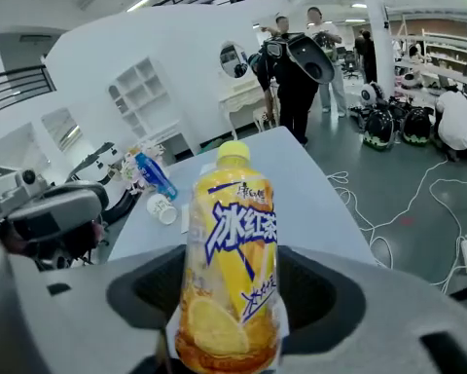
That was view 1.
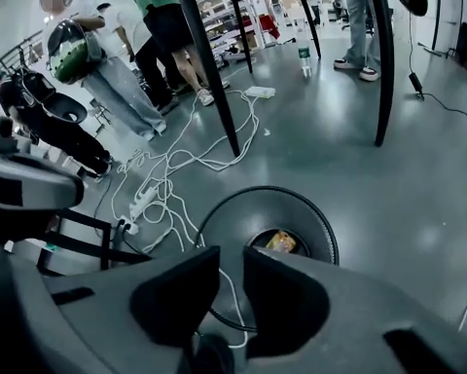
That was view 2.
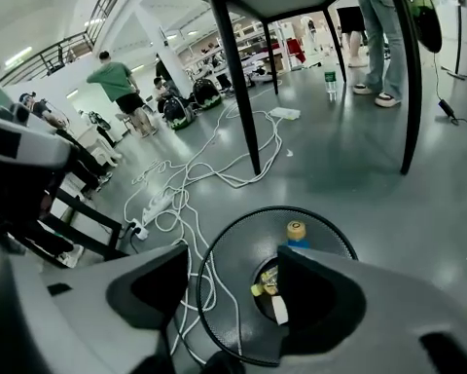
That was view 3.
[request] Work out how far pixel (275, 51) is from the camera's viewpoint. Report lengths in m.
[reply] roughly 1.72 m
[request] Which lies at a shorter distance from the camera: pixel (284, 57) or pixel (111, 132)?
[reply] pixel (284, 57)
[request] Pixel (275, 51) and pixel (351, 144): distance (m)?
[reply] roughly 2.22 m
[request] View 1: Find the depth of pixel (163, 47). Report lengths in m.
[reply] roughly 1.61 m
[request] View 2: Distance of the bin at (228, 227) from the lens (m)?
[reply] roughly 0.57 m
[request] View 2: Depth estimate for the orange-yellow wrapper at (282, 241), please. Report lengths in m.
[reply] roughly 0.40 m
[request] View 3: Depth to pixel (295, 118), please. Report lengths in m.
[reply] roughly 0.89 m
